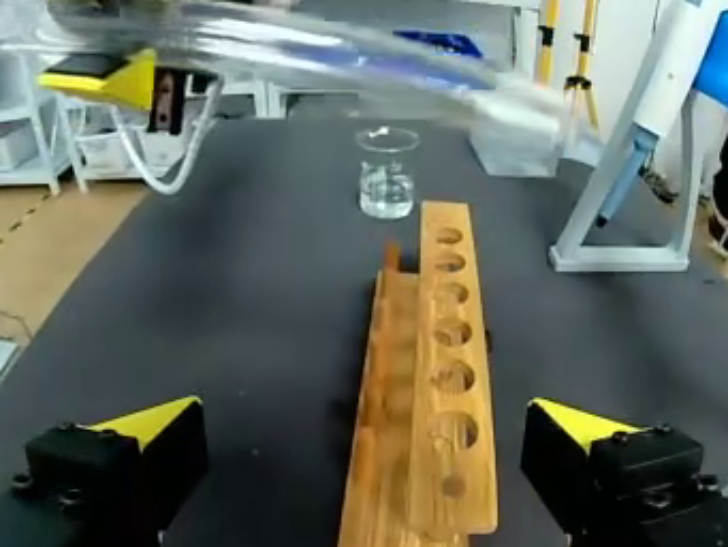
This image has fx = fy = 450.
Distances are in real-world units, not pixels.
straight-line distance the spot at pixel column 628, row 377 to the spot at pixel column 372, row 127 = 55.8 centimeters
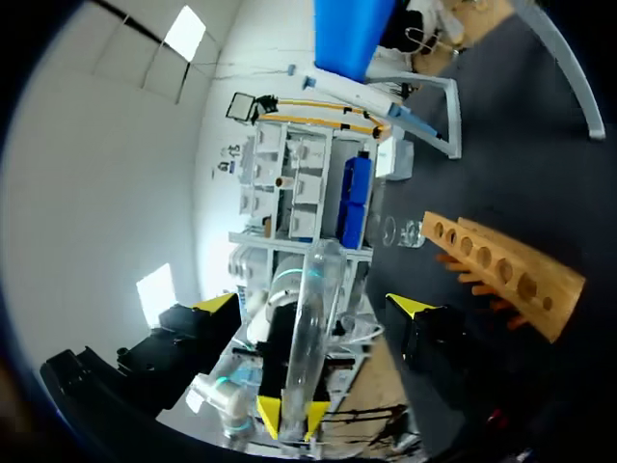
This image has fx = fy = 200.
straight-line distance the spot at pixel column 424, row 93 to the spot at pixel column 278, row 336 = 58.7 centimeters
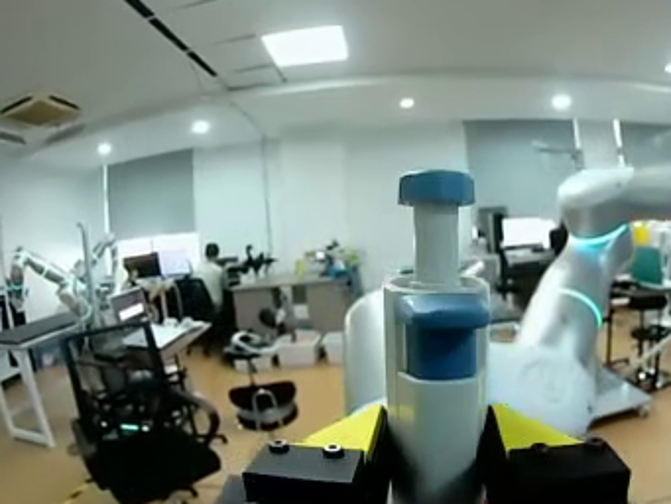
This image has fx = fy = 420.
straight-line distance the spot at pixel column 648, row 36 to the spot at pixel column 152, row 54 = 392.5 centimeters
